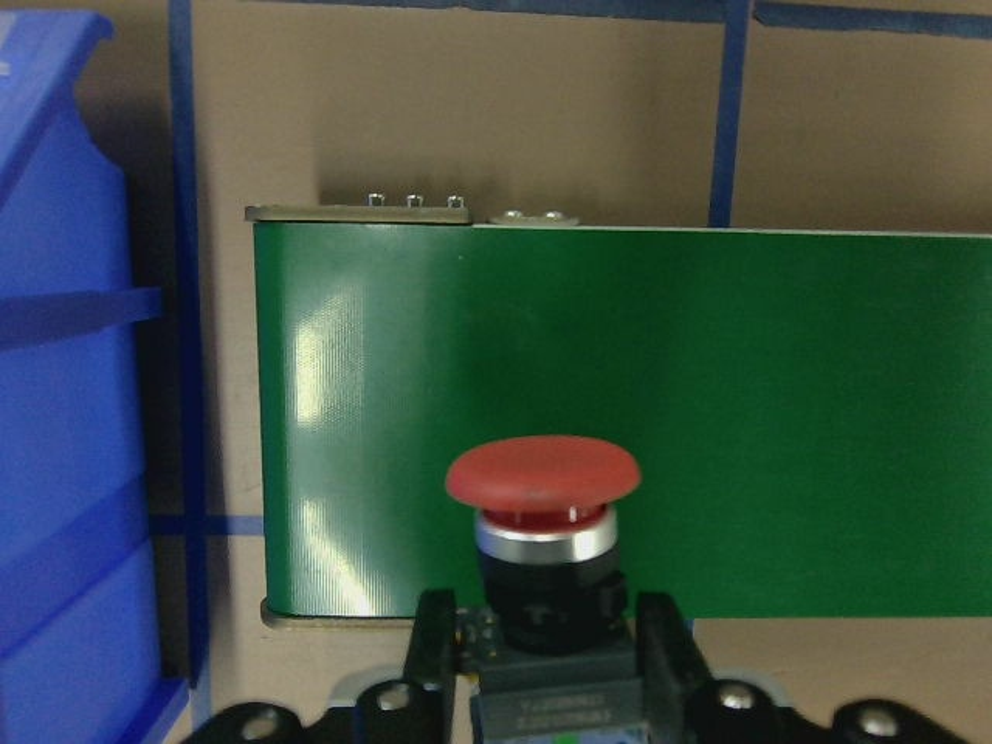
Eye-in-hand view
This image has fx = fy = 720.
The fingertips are 18.5 cm off the work surface.
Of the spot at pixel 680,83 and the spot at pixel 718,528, the spot at pixel 718,528 is higher.
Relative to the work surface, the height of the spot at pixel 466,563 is 7.0 cm.
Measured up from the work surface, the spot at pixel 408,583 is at 7.0 cm.
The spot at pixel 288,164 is 0.0 cm above the work surface.
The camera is 33.2 cm above the work surface.
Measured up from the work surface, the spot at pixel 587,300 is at 6.7 cm.
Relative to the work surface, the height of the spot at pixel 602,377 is 6.8 cm.
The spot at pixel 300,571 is 7.0 cm above the work surface.
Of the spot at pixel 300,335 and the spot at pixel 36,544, the spot at pixel 36,544 is higher.
